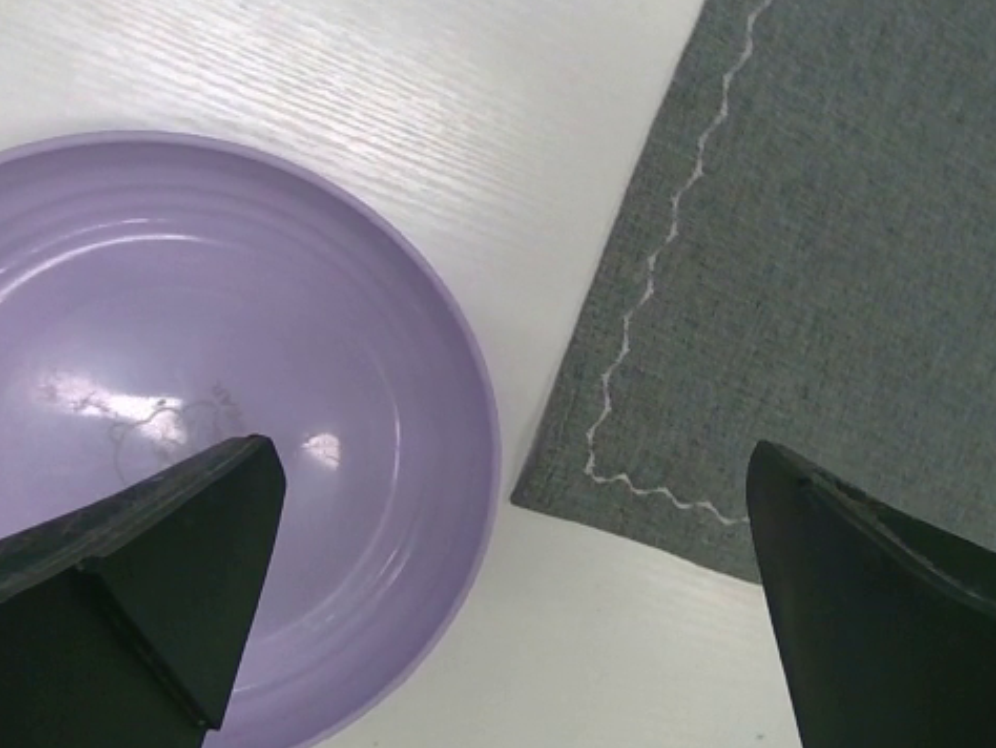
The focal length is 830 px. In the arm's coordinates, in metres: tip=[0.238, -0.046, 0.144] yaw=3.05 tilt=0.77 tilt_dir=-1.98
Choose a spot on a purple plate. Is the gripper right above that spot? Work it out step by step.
Purple plate: at (87, 309)
Going straight down, the gripper lands at: (415, 347)
Gap right in the image ~ -0.098 m
Gap up in the image ~ 0.014 m
Image right, in the arm's axes = (cos(yaw), sin(yaw)) = (cos(3.05), sin(3.05)) = (-0.996, 0.091)
Image up, in the arm's axes = (-sin(yaw), cos(yaw)) = (-0.091, -0.996)
Move = gap right * image right + gap up * image up = -0.098 * (-0.996, 0.091) + 0.014 * (-0.091, -0.996) = (0.096, -0.023) m
Target = tip + move = (0.238, -0.046) + (0.096, -0.023) = (0.334, -0.069) m
Length of the move = sqrt(0.096**2 + (-0.023)**2) = 0.099 m
Lined up (within 0.02 m)? 0.099 >= 0.02, so no
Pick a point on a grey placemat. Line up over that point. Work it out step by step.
Grey placemat: at (902, 257)
Going straight down, the gripper lands at: (415, 347)
Gap right in the image ~ 0.195 m
Gap up in the image ~ 0.028 m
Image right, in the arm's axes = (cos(yaw), sin(yaw)) = (cos(3.05), sin(3.05)) = (-0.996, 0.091)
Image up, in the arm's axes = (-sin(yaw), cos(yaw)) = (-0.091, -0.996)
Move = gap right * image right + gap up * image up = 0.195 * (-0.996, 0.091) + 0.028 * (-0.091, -0.996) = (-0.197, -0.010) m
Target = tip + move = (0.238, -0.046) + (-0.197, -0.010) = (0.041, -0.056) m
Length of the move = sqrt((-0.197)**2 + (-0.010)**2) = 0.197 m
Lined up before moving (within 0.02 m)? 0.197 >= 0.02, so no
